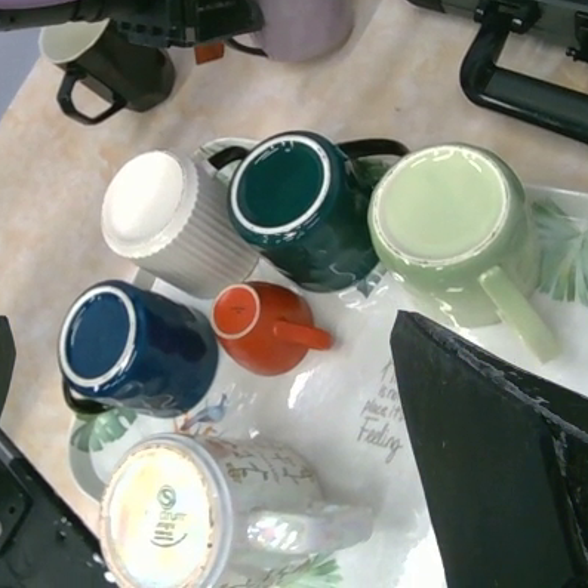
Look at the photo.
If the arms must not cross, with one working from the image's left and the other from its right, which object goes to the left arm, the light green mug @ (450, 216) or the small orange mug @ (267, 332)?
the small orange mug

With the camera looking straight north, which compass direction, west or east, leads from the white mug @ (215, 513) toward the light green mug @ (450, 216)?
east

